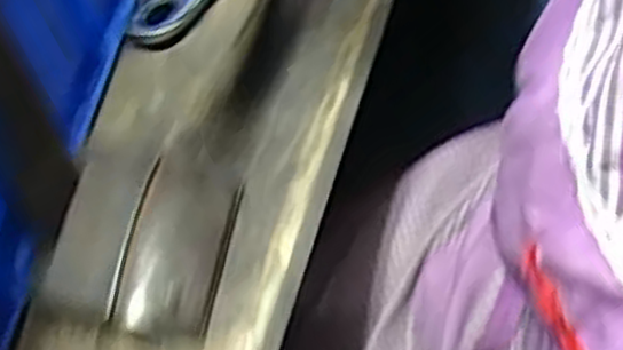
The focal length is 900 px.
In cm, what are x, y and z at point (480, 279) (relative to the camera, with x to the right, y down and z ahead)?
(9.9, 6.2, 54.1)

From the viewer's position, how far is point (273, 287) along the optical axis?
0.479 meters

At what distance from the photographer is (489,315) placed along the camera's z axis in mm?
507

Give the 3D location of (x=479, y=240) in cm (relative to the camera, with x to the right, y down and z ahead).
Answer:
(10.0, 4.0, 55.0)

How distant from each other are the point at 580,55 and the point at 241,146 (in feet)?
0.817

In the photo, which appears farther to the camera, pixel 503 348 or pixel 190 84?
pixel 190 84

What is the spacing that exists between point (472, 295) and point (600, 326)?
234 mm

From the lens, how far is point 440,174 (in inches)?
26.18

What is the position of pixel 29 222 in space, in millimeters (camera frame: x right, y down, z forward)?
(-155, 26, 485)

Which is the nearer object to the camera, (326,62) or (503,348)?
(503,348)

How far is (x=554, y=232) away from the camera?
324 millimetres

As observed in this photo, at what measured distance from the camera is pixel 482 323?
1.660 feet

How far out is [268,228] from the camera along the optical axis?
1.649 feet

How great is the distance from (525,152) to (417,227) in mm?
308

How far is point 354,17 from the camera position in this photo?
22.79 inches

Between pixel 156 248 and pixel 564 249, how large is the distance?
226 millimetres

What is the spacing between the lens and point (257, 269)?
48.9 cm

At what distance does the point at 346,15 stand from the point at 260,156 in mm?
118

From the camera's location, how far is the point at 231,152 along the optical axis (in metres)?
0.528

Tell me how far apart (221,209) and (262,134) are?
6.3 cm
